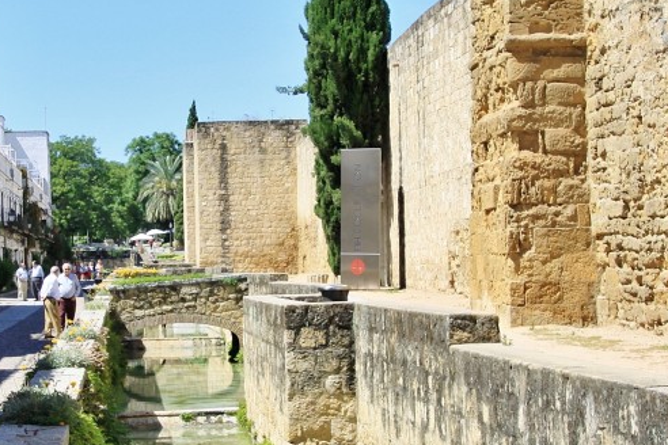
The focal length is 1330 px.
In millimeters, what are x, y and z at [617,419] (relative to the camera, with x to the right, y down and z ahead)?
(1224, 857, 5869)

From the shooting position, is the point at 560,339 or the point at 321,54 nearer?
the point at 560,339

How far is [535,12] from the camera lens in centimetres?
1051

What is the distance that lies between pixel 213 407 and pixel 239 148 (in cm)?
1703

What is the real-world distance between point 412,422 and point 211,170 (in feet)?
86.0

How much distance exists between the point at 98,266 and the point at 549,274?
5291 centimetres

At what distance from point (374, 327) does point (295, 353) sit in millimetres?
1525

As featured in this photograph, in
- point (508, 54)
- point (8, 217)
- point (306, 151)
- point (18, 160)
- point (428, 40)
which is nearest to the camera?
point (508, 54)

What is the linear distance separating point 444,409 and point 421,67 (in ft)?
37.1

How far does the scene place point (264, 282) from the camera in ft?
79.8

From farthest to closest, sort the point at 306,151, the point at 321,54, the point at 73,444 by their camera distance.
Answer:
the point at 306,151
the point at 321,54
the point at 73,444

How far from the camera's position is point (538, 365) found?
6993 mm

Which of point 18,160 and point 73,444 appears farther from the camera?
point 18,160

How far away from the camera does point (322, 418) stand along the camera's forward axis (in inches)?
507

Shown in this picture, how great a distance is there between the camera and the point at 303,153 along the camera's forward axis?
34.4m

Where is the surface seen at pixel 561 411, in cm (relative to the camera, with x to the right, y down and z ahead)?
(111, 93, 659)

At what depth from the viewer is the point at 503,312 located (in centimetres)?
1058

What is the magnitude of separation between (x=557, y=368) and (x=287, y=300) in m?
7.37

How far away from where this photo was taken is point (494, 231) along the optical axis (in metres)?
10.8

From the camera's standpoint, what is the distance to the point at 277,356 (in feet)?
44.6

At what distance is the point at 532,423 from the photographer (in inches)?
277

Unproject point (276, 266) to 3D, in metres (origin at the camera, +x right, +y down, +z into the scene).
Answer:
(-1.58, 1.21, 36.32)

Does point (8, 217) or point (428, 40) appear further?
point (8, 217)
